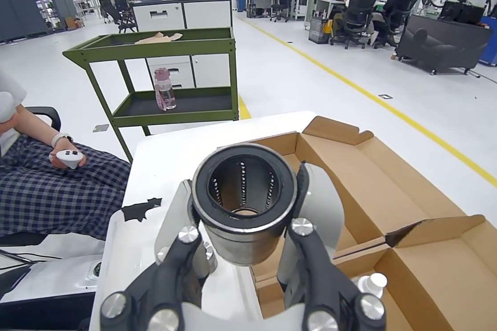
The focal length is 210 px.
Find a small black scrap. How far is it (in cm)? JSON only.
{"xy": [142, 209], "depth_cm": 35.0}
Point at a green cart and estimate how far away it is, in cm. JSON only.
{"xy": [143, 96], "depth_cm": 128.4}
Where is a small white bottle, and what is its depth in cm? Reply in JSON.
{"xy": [372, 282], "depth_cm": 20.6}
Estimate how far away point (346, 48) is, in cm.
352.7
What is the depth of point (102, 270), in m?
0.278
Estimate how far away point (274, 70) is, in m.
2.771
